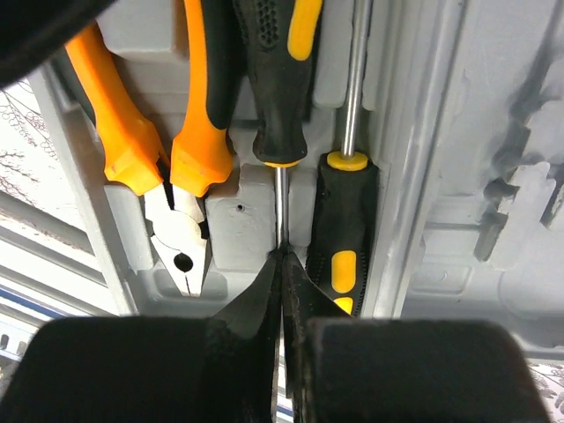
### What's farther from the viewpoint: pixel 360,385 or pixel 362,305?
Pixel 362,305

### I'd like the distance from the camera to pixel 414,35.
~87 mm

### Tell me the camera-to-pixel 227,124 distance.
~106 mm

